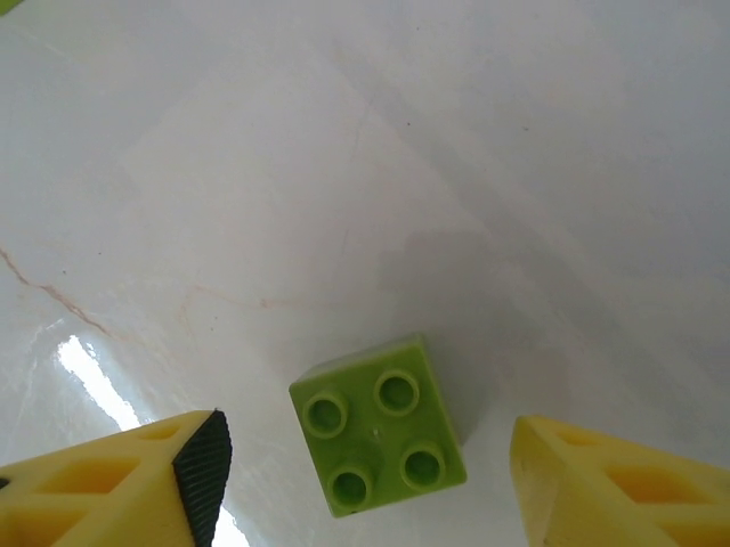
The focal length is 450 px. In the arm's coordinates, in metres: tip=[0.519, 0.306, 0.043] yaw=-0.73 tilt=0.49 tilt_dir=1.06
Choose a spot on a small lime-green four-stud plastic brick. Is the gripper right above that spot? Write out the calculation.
Small lime-green four-stud plastic brick: pixel (380, 439)
Where the gripper would land: (370, 428)
Offset right in the picture ≈ 0.002 m
Offset up in the picture ≈ -0.002 m
Picture right, in the arm's axes = (cos(yaw), sin(yaw)) = (cos(-0.73), sin(-0.73)) = (0.745, -0.667)
Picture up, in the arm's axes = (-sin(yaw), cos(yaw)) = (0.667, 0.745)
Move = offset right × picture right + offset up × picture up = 0.002 × (0.745, -0.667) + (-0.002) × (0.667, 0.745) = (0.000, -0.003) m
Goal = tip + move = (0.519, 0.306) + (0.000, -0.003) = (0.519, 0.303) m
Length of the move = √(0.000² + (-0.003)²) = 0.003 m
Lined up (within 0.02 m)? 0.003 < 0.02, so yes
